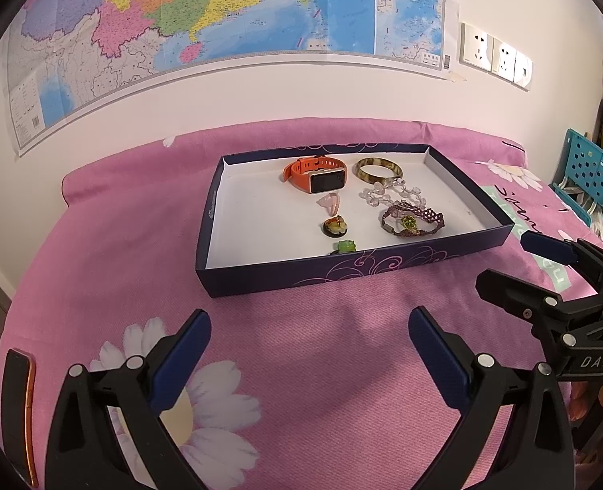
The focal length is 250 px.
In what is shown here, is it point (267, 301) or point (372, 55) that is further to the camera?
point (372, 55)

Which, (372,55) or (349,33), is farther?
(372,55)

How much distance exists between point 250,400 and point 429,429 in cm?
10.9

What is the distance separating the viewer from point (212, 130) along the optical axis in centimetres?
33.5

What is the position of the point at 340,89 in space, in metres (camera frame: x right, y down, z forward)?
(0.060, -0.244, 0.326)

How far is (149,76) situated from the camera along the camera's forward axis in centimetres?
25.5

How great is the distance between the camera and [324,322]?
0.525ft

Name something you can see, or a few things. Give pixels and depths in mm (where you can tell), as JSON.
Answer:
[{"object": "orange-edged black strip", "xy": [18, 410]}, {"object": "shallow dark-blue box", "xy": [387, 264], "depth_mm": 181}, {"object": "brown-green bangle", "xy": [379, 170]}, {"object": "teal perforated chair", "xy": [590, 175]}, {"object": "pink charm", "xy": [330, 203], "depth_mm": 243}, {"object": "purple beaded bracelet", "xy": [412, 221]}]

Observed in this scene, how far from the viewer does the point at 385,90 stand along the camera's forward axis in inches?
12.96

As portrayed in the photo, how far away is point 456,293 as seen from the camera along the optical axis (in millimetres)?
168

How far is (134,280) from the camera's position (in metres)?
0.184

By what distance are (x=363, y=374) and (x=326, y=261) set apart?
79 mm

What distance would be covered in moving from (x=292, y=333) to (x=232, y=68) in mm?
354

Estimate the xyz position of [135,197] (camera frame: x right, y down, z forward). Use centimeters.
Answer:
(-23.9, -6.7, 28.9)

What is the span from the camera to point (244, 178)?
290mm

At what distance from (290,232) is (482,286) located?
16.3cm

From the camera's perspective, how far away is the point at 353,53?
283 millimetres

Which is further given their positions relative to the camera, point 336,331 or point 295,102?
point 295,102
